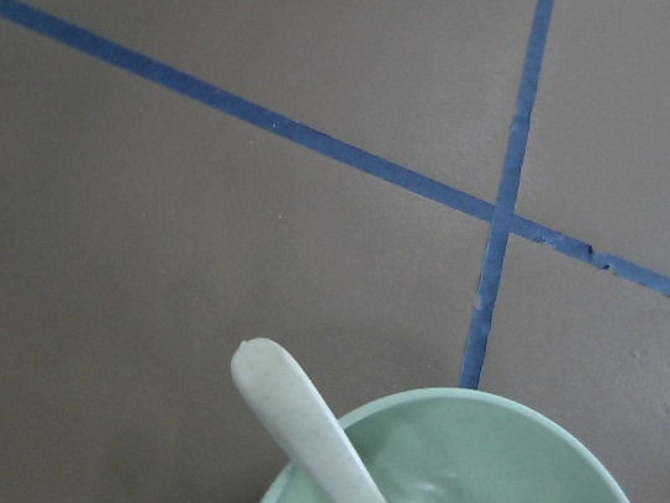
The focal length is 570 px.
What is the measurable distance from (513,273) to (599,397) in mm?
69

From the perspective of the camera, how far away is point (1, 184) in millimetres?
222

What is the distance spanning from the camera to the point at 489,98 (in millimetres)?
296

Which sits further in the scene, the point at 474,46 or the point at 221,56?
the point at 474,46

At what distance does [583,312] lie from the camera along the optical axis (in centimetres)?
27.4

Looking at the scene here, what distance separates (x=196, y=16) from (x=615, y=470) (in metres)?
0.280

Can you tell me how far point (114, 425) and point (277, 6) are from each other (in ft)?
0.663

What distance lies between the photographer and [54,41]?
0.801 feet

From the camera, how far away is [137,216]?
233mm

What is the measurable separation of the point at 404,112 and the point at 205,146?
98 millimetres

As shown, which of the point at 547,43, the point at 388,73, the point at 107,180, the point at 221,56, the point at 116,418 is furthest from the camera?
the point at 547,43

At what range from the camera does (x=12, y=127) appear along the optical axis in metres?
0.229

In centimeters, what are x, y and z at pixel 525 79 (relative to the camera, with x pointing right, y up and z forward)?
(10.1, 9.2, 30.5)

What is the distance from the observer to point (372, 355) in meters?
0.243

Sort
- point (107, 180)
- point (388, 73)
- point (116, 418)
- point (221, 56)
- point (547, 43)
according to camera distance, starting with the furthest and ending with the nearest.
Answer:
point (547, 43) > point (388, 73) > point (221, 56) > point (107, 180) > point (116, 418)

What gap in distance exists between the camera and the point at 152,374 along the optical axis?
218mm

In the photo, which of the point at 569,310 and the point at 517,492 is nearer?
the point at 517,492

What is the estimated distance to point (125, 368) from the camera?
21.6cm

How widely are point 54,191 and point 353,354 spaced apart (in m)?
0.137

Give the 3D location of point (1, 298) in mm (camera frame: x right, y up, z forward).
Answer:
(-123, -18, 211)

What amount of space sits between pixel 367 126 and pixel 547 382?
0.145m

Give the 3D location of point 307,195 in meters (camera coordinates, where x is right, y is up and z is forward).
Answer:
(-0.012, 0.025, 0.255)

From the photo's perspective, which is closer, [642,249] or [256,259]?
[256,259]
